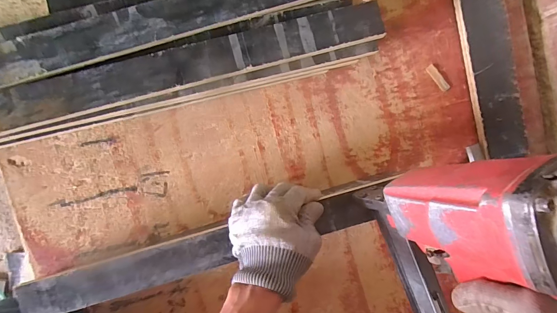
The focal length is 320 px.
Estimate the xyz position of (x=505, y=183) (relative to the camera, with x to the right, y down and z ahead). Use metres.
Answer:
(0.146, 0.017, 0.204)

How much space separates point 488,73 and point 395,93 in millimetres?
142

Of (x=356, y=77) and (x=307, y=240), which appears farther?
(x=356, y=77)

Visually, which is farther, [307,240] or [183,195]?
[183,195]

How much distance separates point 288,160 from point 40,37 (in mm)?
342

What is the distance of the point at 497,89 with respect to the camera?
0.489 metres

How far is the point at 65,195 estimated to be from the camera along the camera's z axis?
1.469 feet

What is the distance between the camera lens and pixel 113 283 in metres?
0.396

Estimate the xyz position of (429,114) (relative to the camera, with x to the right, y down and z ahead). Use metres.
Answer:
(0.234, -0.064, 0.494)

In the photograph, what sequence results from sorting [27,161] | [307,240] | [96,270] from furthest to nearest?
1. [27,161]
2. [96,270]
3. [307,240]

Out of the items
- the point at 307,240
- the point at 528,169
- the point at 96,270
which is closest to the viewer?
the point at 528,169

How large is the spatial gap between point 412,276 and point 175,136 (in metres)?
0.360

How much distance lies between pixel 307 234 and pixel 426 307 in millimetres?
176

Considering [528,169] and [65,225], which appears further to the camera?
[65,225]

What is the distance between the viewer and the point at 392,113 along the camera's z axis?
49.0 cm

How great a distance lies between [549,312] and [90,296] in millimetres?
460

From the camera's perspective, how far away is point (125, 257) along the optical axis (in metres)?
0.394

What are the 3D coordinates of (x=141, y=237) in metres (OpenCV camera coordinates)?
(-0.194, 0.116, 0.457)

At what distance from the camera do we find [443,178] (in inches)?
10.19

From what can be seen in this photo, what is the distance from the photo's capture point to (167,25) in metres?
0.403

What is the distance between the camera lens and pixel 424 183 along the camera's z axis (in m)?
0.270

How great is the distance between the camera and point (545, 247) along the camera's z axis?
18.0cm

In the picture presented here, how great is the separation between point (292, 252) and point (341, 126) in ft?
0.714
